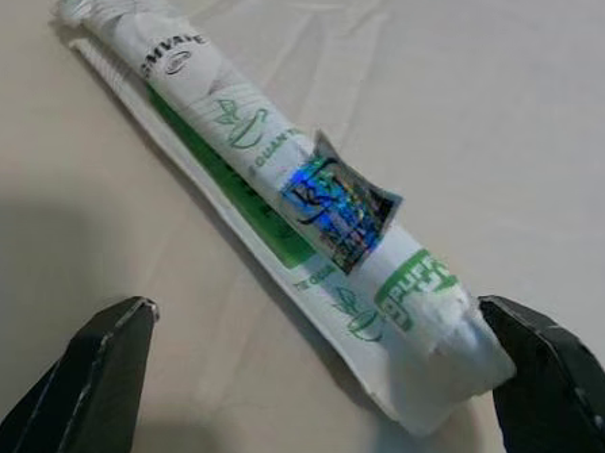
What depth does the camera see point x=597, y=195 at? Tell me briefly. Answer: The camera is 16.4 centimeters from point x=597, y=195.
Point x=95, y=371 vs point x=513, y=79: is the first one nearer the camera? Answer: Yep.
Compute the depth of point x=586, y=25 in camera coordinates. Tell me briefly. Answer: Approximately 20.2 centimeters.
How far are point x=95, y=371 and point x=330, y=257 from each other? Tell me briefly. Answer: approx 5.5 centimeters
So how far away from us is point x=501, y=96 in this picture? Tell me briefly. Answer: Roughly 18.2 centimeters from the viewpoint.
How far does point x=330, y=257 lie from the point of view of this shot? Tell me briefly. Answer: Maybe 11.7 centimeters.
